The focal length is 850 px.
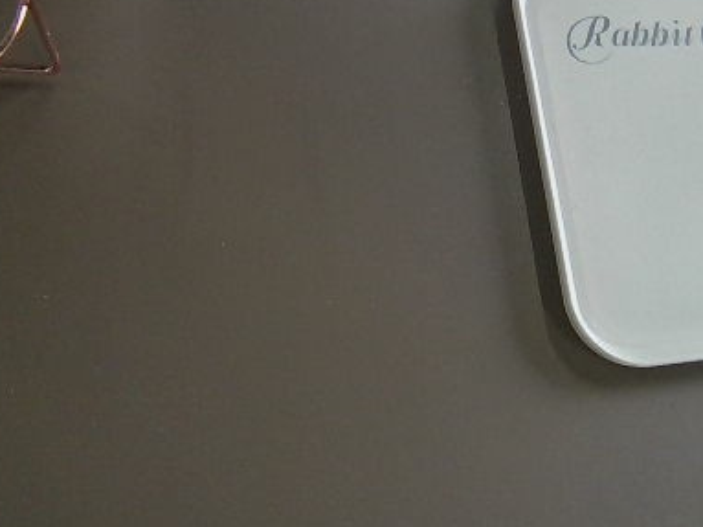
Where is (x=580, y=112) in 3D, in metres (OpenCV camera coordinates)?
(0.115, -0.076, 0.419)

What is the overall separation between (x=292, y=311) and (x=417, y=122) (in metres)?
0.110

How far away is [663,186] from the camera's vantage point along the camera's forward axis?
41.4 cm

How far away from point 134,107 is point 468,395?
0.196 m

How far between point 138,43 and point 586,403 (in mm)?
261

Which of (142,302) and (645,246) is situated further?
(645,246)

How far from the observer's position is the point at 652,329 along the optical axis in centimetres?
39.3

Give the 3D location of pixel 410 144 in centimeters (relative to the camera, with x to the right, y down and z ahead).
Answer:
(2.8, -5.7, 40.3)

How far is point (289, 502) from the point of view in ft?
1.162

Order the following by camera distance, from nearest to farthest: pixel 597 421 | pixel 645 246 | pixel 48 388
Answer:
pixel 48 388, pixel 597 421, pixel 645 246

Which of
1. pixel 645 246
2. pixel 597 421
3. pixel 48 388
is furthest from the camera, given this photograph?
pixel 645 246

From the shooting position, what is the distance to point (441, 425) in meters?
0.370

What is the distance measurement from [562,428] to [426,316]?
3.11 inches

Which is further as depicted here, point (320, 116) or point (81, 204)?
point (320, 116)

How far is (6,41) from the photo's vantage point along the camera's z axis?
0.355 metres

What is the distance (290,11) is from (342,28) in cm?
2.5

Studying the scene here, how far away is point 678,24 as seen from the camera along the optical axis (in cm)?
44.1

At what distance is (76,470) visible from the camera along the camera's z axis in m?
0.348

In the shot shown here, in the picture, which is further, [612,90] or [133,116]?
[612,90]

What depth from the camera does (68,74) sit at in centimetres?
39.1

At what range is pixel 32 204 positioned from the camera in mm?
374

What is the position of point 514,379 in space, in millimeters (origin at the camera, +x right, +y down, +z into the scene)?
(73, 52, 379)

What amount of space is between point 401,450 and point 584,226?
0.139 meters
